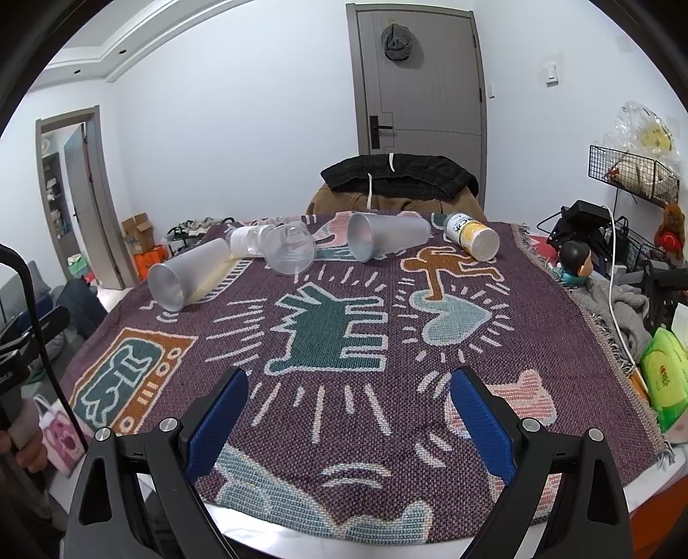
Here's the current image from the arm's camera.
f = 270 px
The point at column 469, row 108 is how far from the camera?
1.319 meters

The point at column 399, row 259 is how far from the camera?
0.459 meters

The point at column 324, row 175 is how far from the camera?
0.804 meters

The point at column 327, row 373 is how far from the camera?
0.258 meters

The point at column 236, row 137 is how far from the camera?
1.595 meters

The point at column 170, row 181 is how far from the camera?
1.804 meters

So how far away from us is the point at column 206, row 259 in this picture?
0.436 meters

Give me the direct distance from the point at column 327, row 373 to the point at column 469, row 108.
1.908 meters

